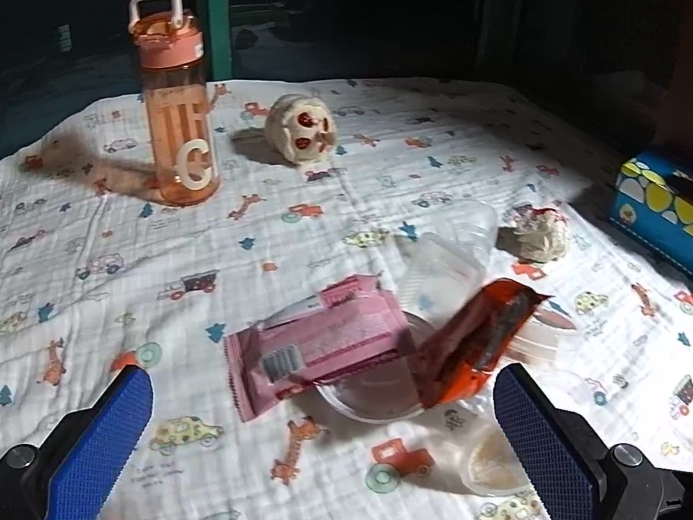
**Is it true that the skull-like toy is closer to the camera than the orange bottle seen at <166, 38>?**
no

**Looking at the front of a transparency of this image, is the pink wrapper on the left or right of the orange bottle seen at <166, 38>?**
right

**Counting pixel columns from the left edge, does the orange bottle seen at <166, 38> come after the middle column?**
no

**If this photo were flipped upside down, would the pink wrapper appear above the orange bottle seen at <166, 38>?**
yes

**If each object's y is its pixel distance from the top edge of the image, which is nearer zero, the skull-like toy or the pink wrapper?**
the skull-like toy

